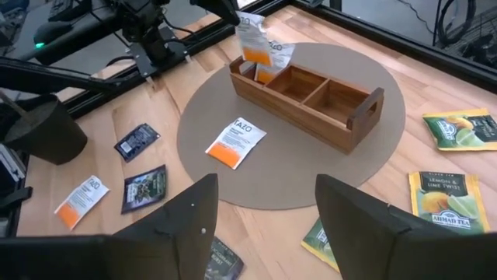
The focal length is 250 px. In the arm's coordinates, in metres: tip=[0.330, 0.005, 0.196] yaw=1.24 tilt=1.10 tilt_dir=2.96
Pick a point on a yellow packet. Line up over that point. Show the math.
Yellow packet: pixel (446, 197)
Going straight down, the gripper lands: below the image
Gap right in the image ~ 0.158 m
Gap up in the image ~ 0.078 m
Image right, in the arm's axes = (cos(yaw), sin(yaw)) = (cos(1.24), sin(1.24)) = (0.325, 0.946)
Image up, in the arm's axes = (-sin(yaw), cos(yaw)) = (-0.946, 0.325)
Move = gap right * image right + gap up * image up = 0.158 * (0.325, 0.946) + 0.078 * (-0.946, 0.325) = (-0.022, 0.175) m
New position = tip + move = (0.330, 0.005) + (-0.022, 0.175) = (0.308, 0.180) m
Distance to move = sqrt((-0.022)**2 + 0.175**2) = 0.176 m
Lined up before the move (within 0.02 m)? 0.176 >= 0.02, so no
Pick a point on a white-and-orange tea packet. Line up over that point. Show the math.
White-and-orange tea packet: pixel (231, 146)
Going straight down, the gripper lands: below the image
Gap right in the image ~ -0.094 m
Gap up in the image ~ 0.200 m
Image right, in the arm's axes = (cos(yaw), sin(yaw)) = (cos(1.24), sin(1.24)) = (0.325, 0.946)
Image up, in the arm's axes = (-sin(yaw), cos(yaw)) = (-0.946, 0.325)
Move = gap right * image right + gap up * image up = -0.094 * (0.325, 0.946) + 0.200 * (-0.946, 0.325) = (-0.220, -0.024) m
New position = tip + move = (0.330, 0.005) + (-0.220, -0.024) = (0.110, -0.019) m
Distance to move = sqrt((-0.220)**2 + (-0.024)**2) = 0.221 m
Lined up before the move (within 0.02 m)? 0.221 >= 0.02, so no
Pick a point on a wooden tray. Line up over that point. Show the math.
Wooden tray: pixel (334, 110)
Going straight down, the gripper lands: below the image
Gap right in the image ~ 0.072 m
Gap up in the image ~ 0.236 m
Image right, in the arm's axes = (cos(yaw), sin(yaw)) = (cos(1.24), sin(1.24)) = (0.325, 0.946)
Image up, in the arm's axes = (-sin(yaw), cos(yaw)) = (-0.946, 0.325)
Move = gap right * image right + gap up * image up = 0.072 * (0.325, 0.946) + 0.236 * (-0.946, 0.325) = (-0.200, 0.145) m
New position = tip + move = (0.330, 0.005) + (-0.200, 0.145) = (0.130, 0.150) m
Distance to move = sqrt((-0.200)**2 + 0.145**2) = 0.247 m
Lined up before the move (within 0.02 m)? 0.247 >= 0.02, so no
